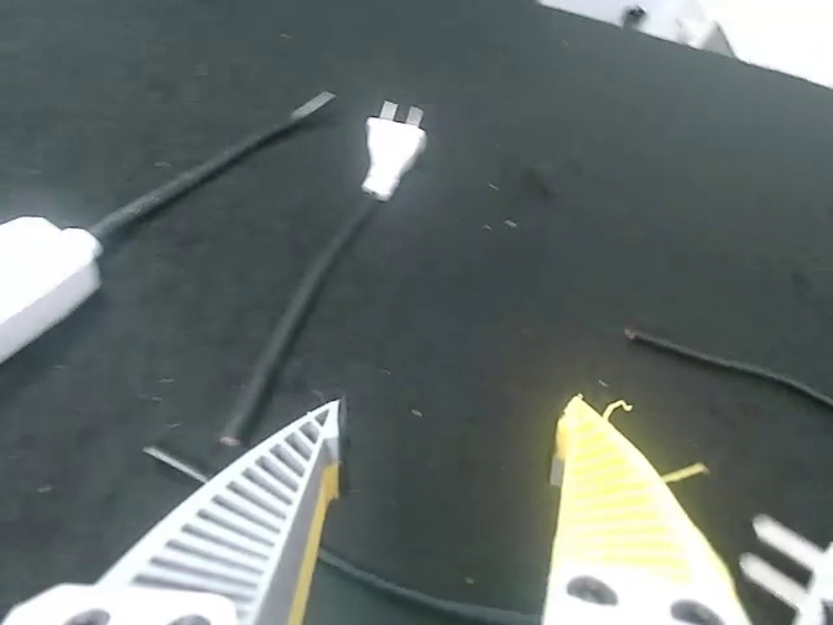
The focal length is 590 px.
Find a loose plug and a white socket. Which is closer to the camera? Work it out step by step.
Loose plug: pixel (392, 145), depth ≈ 28.7 cm
White socket: pixel (33, 279), depth ≈ 19.4 cm
Comparison: 19.4 < 28.7
Closer to the camera: white socket
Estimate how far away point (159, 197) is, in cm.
24.1
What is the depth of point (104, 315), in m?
0.208
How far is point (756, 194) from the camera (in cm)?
33.4
